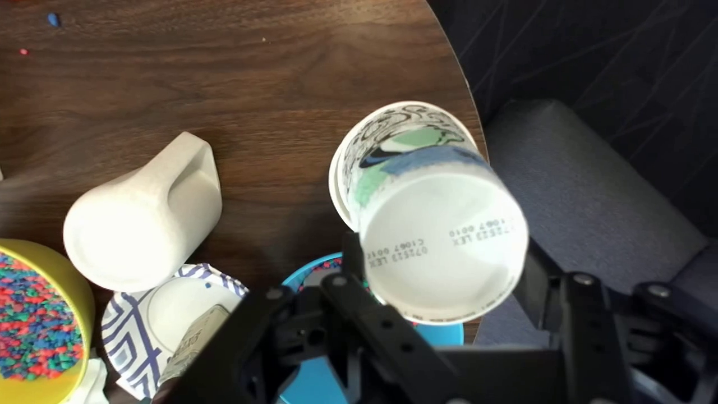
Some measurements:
depth to the spot at pixel (263, 119) ... 35 centimeters
the spot at pixel (212, 191) z-depth ... 35 centimeters
d(the spot at pixel (251, 76), the spot at pixel (563, 200)) ... 100 centimeters
sensor-to-spot at pixel (158, 294) distance ... 38 centimeters
camera range to the spot at pixel (251, 76) ... 34 centimeters
distance camera to the spot at pixel (35, 139) ... 35 centimeters
